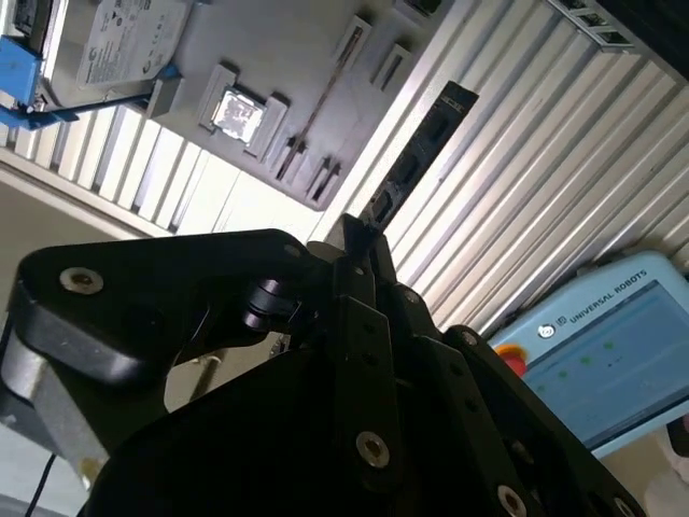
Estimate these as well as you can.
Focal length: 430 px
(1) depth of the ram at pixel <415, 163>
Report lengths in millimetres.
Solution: approx. 135 mm
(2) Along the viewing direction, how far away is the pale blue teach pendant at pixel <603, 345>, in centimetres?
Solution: approx. 42.9 cm
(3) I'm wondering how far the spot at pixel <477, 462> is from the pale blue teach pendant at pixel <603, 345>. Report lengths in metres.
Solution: approx. 0.440 m
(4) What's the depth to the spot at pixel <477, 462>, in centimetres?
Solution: approx. 6.7 cm
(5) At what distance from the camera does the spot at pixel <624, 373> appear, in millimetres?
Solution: approx. 445 mm
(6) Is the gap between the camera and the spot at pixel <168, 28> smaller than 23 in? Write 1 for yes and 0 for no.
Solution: 1
